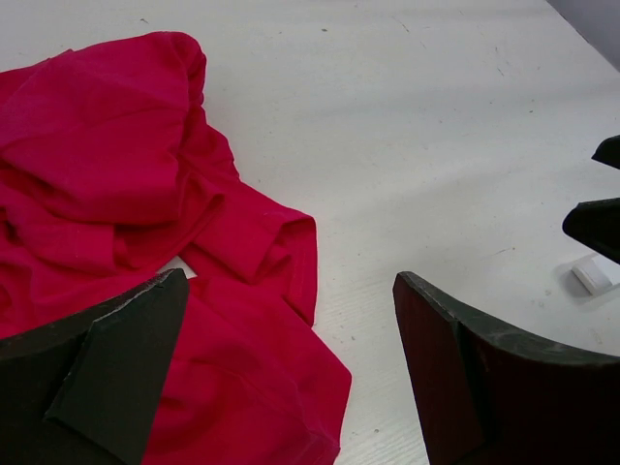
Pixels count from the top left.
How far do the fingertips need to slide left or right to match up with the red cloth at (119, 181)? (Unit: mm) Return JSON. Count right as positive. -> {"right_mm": -118}
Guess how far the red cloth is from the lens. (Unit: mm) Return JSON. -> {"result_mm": 252}
